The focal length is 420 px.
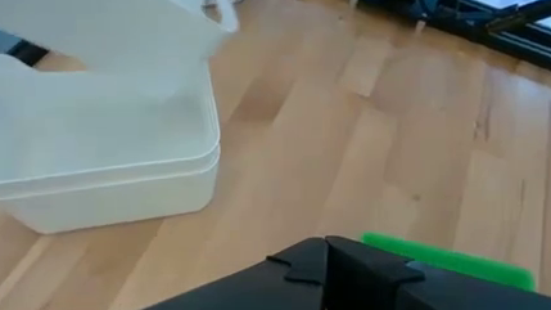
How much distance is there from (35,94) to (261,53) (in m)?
0.282

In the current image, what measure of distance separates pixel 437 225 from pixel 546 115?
277 millimetres

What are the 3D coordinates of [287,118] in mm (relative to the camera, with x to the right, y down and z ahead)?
(15, -43, 517)

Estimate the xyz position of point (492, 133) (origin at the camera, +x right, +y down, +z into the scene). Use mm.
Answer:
(289, -29, 547)

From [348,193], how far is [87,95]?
0.299m

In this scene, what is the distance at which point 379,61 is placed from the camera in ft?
1.982

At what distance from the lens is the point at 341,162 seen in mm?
487

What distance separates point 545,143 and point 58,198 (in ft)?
1.906

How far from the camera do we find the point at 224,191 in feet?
1.459

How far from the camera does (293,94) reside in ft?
1.780

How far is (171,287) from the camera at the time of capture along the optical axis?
1.234 ft

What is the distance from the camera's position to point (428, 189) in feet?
1.572

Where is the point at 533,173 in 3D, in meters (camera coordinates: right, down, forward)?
(0.327, 0.023, 0.515)

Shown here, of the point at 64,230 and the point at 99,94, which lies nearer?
the point at 64,230

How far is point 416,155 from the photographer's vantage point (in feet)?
1.667

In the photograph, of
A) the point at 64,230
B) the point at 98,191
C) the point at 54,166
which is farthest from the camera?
the point at 54,166

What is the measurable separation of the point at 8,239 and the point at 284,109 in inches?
12.80

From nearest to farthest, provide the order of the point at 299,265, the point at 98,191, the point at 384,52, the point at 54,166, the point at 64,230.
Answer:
the point at 299,265
the point at 98,191
the point at 64,230
the point at 54,166
the point at 384,52

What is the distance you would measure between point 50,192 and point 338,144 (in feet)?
1.014

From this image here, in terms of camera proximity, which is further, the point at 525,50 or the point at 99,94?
the point at 525,50

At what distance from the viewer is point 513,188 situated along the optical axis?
0.495 m

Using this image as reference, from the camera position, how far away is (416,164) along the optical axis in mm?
500
